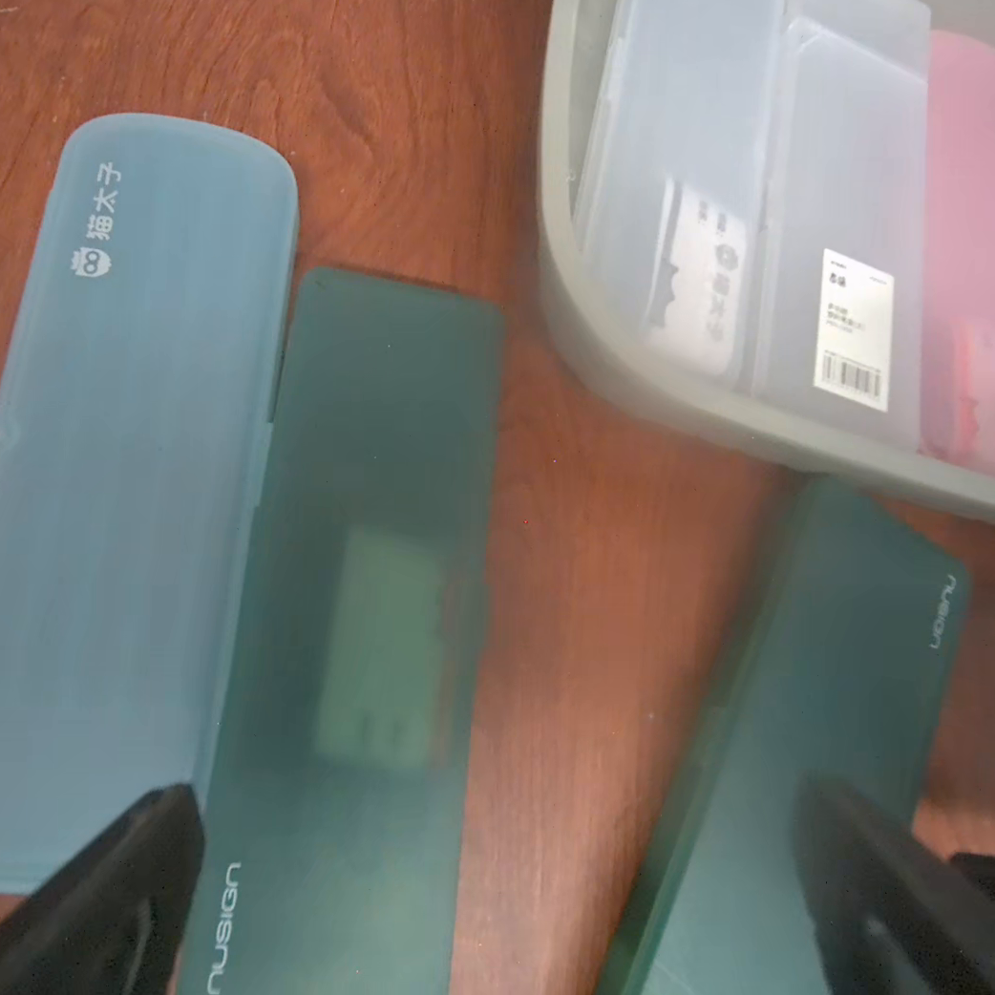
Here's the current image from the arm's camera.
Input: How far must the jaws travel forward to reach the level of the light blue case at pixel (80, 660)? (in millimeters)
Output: 69 mm
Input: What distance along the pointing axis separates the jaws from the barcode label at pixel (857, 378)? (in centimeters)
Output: 16.1 cm
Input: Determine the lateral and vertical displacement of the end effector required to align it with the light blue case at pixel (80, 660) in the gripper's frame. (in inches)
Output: 4.6 in to the left, 1.6 in down
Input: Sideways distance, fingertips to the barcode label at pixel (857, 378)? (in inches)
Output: 5.2 in to the right
